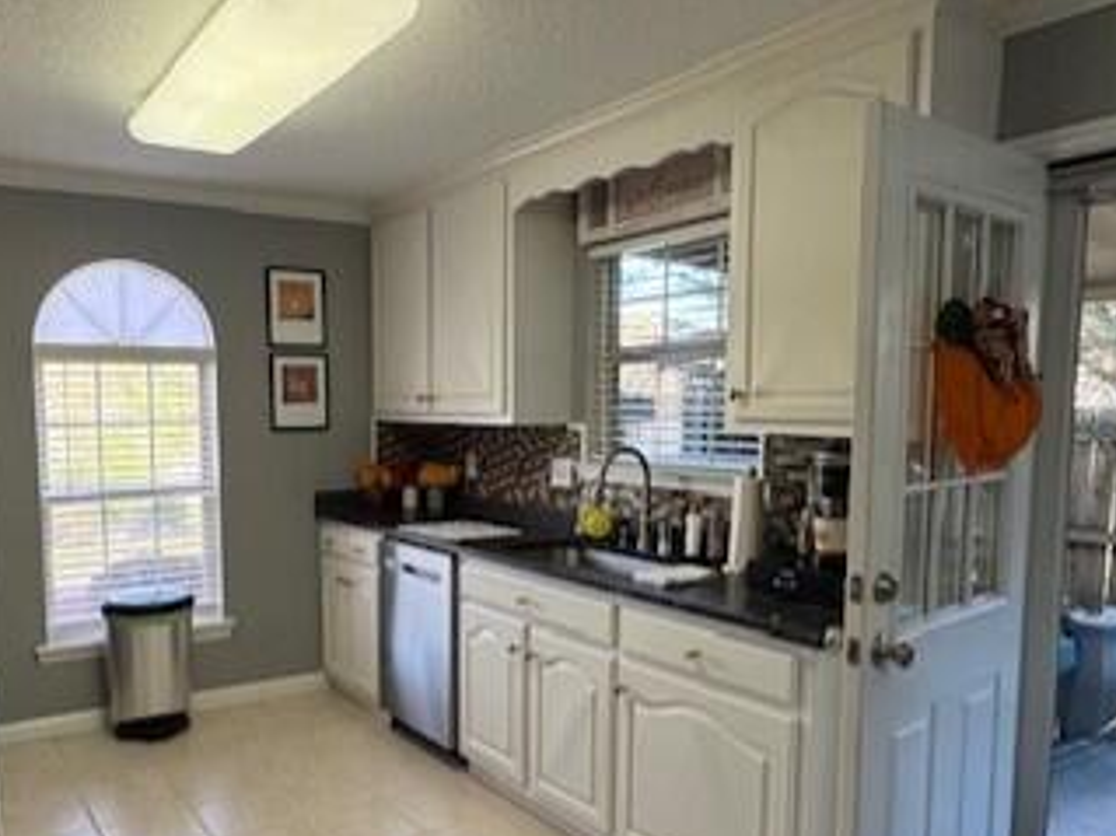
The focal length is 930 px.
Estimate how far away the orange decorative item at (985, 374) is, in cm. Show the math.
Edge pixels: (982, 298), (987, 473)
Real span ≈ 37.9 cm
Span in pixels = √((987 − 982)² + (473 − 298)²) = 175 px
Distance = focal length × real span ÷ span in pixels = 930 × 37.9 ÷ 175 = 201.4 cm
